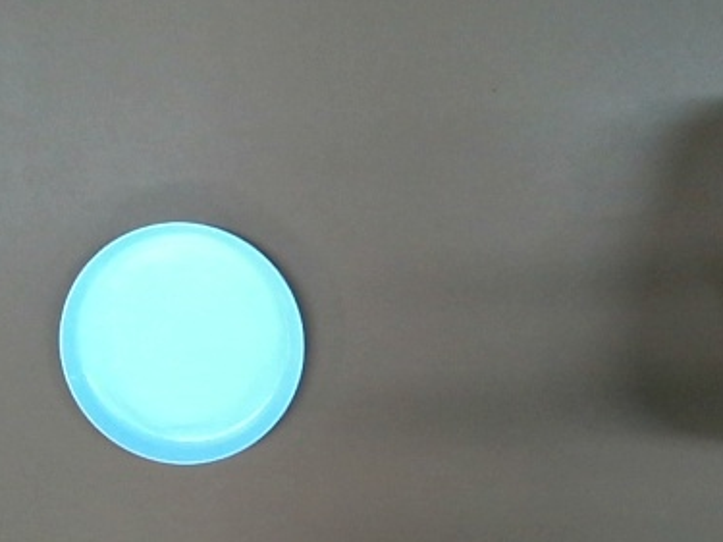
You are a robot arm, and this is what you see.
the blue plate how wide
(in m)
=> I'd estimate 0.186 m.
